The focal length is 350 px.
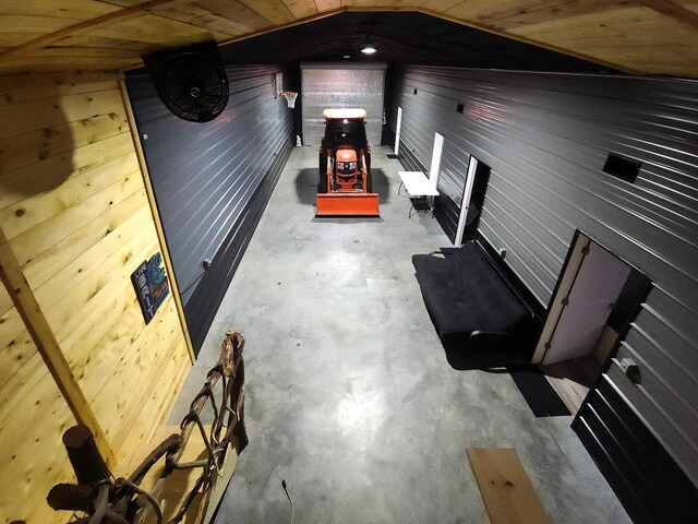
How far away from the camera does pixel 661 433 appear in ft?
9.02

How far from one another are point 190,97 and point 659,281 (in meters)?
4.02

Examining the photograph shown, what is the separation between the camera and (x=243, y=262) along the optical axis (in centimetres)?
666

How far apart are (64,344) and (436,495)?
10.6ft

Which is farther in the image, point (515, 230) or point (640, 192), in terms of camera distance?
point (515, 230)

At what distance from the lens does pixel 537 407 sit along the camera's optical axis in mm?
3979

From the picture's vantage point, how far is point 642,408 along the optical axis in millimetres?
2914

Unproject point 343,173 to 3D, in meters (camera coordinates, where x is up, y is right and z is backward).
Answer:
(2.25, -0.15, -8.97)

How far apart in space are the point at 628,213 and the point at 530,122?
2.01 metres

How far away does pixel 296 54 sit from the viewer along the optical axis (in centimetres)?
698

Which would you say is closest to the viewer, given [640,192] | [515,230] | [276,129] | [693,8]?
[693,8]

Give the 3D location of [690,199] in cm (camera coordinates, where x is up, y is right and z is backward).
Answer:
(45, 245, -253)

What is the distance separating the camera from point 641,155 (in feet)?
9.57

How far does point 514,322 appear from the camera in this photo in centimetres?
441

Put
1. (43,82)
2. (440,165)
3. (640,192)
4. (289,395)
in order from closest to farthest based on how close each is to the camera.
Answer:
(43,82) → (640,192) → (289,395) → (440,165)

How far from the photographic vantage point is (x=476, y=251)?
19.5 ft

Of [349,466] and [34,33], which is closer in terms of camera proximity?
[34,33]

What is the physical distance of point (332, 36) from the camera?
4859mm

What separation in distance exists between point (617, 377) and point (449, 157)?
5.43 m

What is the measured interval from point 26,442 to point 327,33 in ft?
16.0

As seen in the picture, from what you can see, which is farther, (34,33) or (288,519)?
(288,519)

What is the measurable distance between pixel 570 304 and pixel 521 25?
3035mm

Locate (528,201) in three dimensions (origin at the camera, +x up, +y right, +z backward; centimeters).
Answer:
(78, 232, -457)
